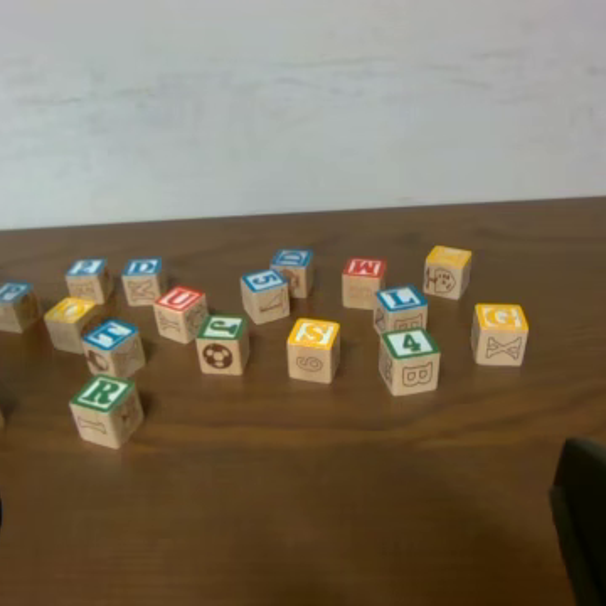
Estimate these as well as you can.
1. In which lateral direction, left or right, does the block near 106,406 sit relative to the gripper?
left
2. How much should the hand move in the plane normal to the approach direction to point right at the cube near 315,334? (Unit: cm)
right by 3.2 cm, down by 10.0 cm
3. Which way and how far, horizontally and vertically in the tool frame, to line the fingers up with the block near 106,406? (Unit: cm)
left by 9.3 cm, down by 11.8 cm
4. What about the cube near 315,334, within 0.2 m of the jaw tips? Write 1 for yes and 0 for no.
0
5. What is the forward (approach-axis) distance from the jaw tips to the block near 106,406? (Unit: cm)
19.2 cm
